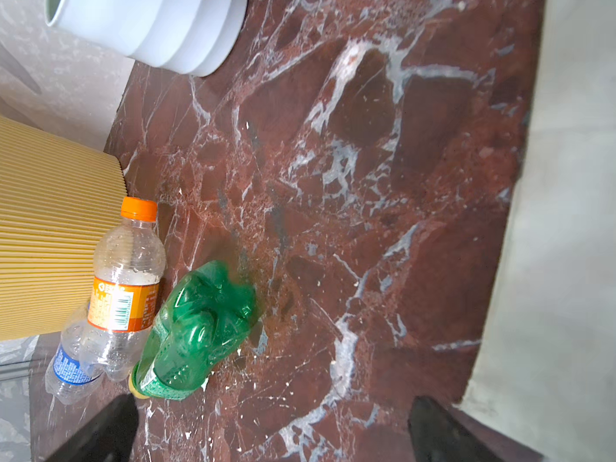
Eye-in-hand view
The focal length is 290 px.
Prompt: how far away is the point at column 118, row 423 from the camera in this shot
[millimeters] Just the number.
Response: 75

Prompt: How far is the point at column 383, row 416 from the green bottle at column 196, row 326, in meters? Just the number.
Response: 0.105

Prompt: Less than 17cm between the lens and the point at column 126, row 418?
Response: Yes

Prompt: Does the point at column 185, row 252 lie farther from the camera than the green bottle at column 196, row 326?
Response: Yes

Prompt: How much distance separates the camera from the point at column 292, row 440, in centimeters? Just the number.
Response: 17.1

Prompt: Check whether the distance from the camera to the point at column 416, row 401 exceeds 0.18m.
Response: No

